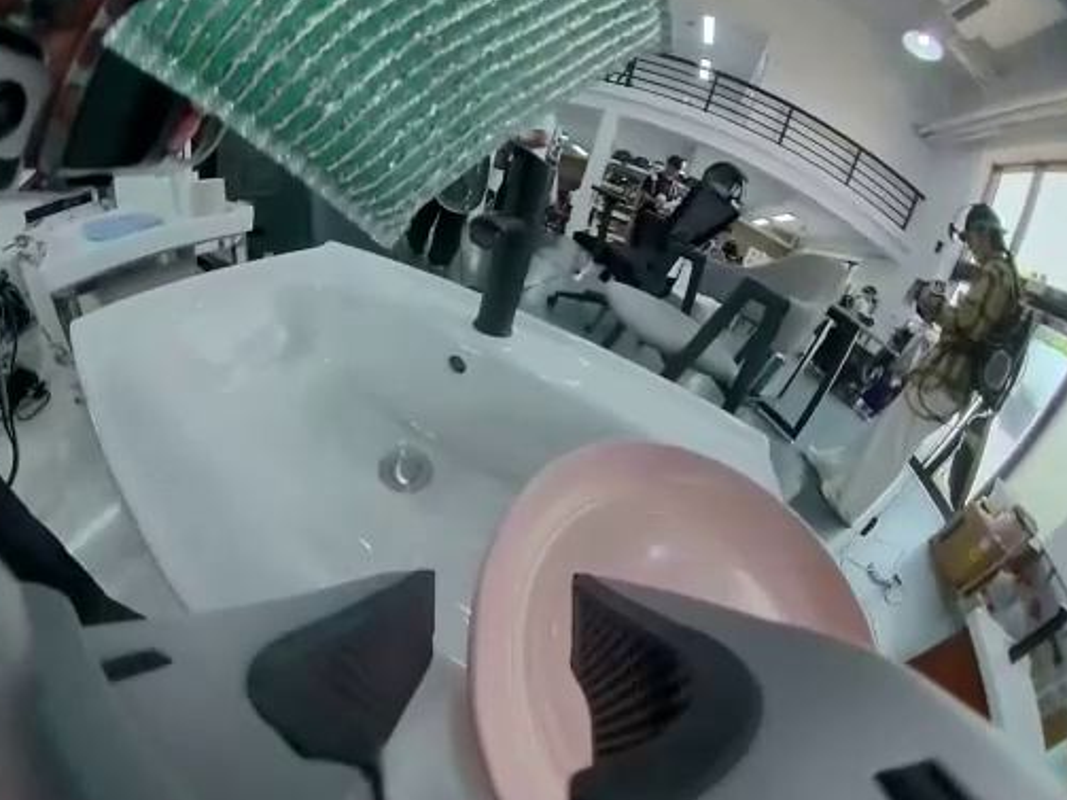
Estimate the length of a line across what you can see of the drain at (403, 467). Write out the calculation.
Real size: about 5.9 cm
Endpoints: (378, 467), (433, 467)
Apparent size = 433 - 378 = 55 px
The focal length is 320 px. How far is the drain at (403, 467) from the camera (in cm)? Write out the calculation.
Depth = focal length * real size / apparent size = 320 * 5.9 / 55 = 34.3 cm
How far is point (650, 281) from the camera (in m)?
1.472
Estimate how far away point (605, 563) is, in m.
0.144
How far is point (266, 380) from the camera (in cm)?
34.6
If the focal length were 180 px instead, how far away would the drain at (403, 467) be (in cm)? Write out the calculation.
Depth = focal length * real size / apparent size = 180 * 5.9 / 55 = 19.3 cm
